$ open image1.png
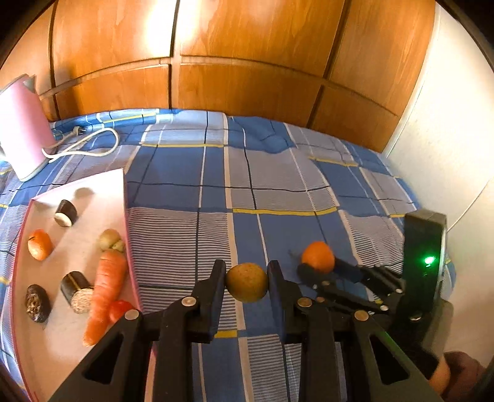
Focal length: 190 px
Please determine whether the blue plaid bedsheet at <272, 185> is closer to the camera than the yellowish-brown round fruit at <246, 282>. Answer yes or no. no
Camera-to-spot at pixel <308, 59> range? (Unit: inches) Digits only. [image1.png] 13.2
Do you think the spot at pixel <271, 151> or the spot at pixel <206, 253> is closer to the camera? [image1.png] spot at pixel <206, 253>
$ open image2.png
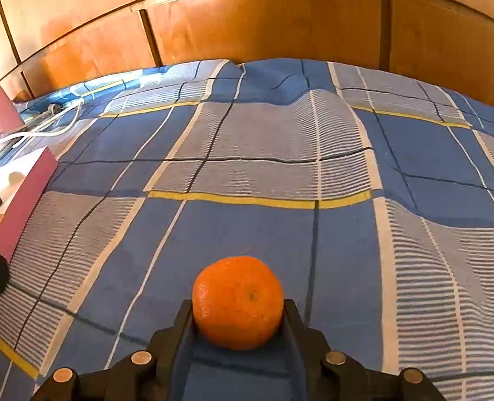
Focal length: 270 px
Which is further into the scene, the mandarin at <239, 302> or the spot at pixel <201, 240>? spot at pixel <201, 240>
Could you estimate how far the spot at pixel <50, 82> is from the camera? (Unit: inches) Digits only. 17.9
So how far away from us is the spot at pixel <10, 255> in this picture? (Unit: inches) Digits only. 6.5
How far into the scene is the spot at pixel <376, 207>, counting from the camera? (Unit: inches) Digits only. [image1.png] 12.8
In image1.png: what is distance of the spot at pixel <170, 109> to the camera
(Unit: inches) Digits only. 15.7
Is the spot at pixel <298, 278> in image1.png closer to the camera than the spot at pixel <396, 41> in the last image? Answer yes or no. yes
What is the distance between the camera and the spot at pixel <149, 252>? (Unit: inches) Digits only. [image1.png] 7.5
